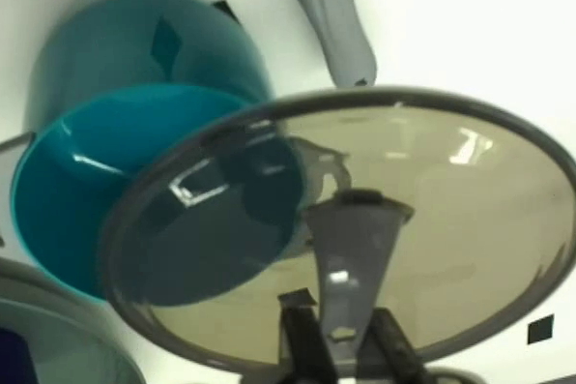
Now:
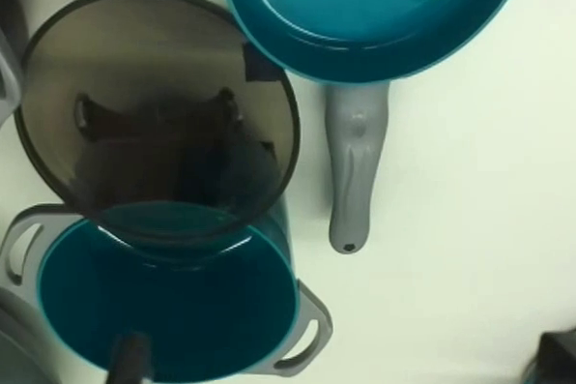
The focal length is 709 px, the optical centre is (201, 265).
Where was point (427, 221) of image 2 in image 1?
[437, 25]
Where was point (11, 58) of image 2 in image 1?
out of view
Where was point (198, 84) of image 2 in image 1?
out of view
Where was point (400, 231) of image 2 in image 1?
[410, 48]
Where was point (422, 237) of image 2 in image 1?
[439, 45]
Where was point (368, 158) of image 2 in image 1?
out of view
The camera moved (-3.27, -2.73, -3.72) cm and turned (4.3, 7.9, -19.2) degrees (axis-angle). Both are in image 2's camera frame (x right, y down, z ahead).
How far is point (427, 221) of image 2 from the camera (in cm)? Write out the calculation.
Match in image 1: (437, 25)
Lens distortion: small
Without the rotation = (437, 25) rotated by (-4.3, -7.9, 19.2) degrees = (384, 160)
Disparity in y = 160 - 221 = -61 px
Pixels from centre = 160 - 265 = -105 px
Depth = (focal length · move down - pixels from centre · move ahead) / disparity = (709 · (-2.73) - (-105) · (-3.72)) / (-61) = (-1935.57 - 390.6) / (-61) = -2326.17 / (-61) = 38.1 cm
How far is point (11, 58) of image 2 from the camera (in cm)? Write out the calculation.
Match in image 1: out of view, so can't triangulate
Depth ≈ 22.9 cm
